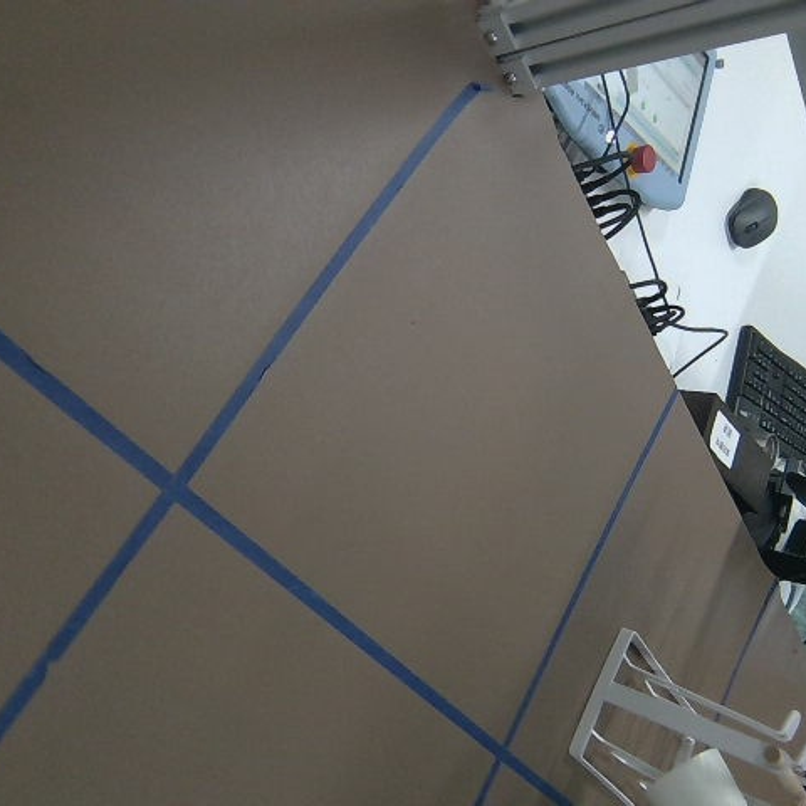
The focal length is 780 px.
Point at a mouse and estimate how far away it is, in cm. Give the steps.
Pixel: (753, 217)
Edges: (752, 188), (752, 245)
Size in the image = 245 - 188 = 57 px
Actual size ~ 8.1 cm
Depth = focal length * actual size / size in the image = 780 * 8.1 / 57 = 110.8 cm
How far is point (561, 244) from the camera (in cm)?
64.4
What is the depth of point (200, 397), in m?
0.425
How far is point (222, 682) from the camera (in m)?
0.453
